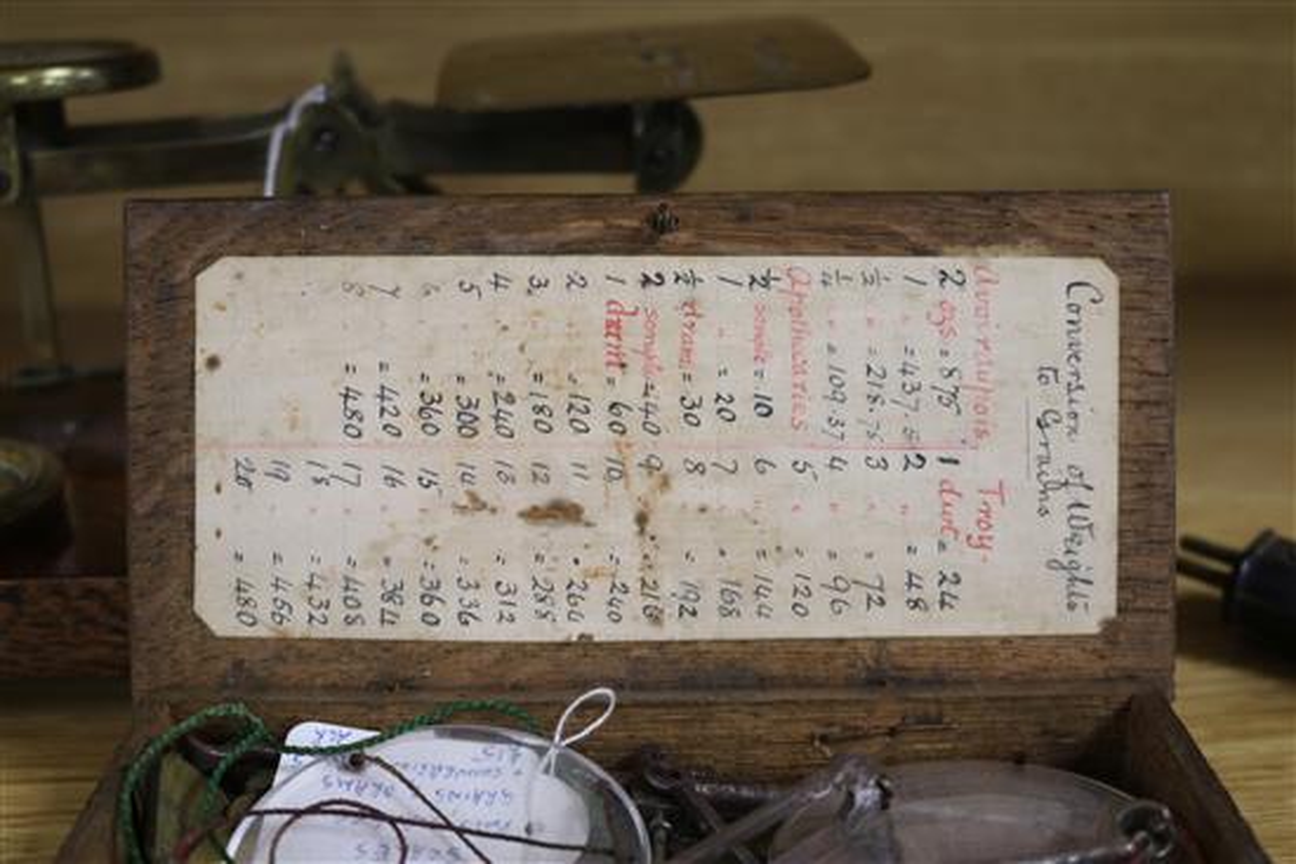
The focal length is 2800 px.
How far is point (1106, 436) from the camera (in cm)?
45.2
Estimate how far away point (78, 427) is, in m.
0.573
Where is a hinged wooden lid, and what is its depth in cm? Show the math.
Pixel: (630, 229)
Opposite edges: (135, 448), (1167, 441)
Span in the image = sqrt((1167 - 135)^2 + (448 - 441)^2) = 1032 px
Real span ≈ 16.6 cm
Depth = focal length * real span / span in the image = 2800 * 16.6 / 1032 = 45.0 cm
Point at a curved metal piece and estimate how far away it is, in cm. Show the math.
Pixel: (649, 67)
Opposite edges: (441, 81), (856, 52)
Span in the image = sqrt((856 - 441)^2 + (81 - 52)^2) = 416 px
Real span ≈ 8.0 cm
Depth = focal length * real span / span in the image = 2800 * 8.0 / 416 = 53.8 cm
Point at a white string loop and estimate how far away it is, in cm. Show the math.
Pixel: (585, 730)
Opposite edges: (540, 771), (611, 688)
Span in the image = sqrt((611 - 540)^2 + (771 - 688)^2) = 109 px
Real span ≈ 1.7 cm
Depth = focal length * real span / span in the image = 2800 * 1.7 / 109 = 43.7 cm
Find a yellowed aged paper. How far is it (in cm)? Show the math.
Pixel: (653, 448)
Opposite edges: (201, 448), (1113, 448)
Span in the image = 1113 - 201 = 912 px
Real span ≈ 14.7 cm
Depth = focal length * real span / span in the image = 2800 * 14.7 / 912 = 45.1 cm
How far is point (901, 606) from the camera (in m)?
0.453
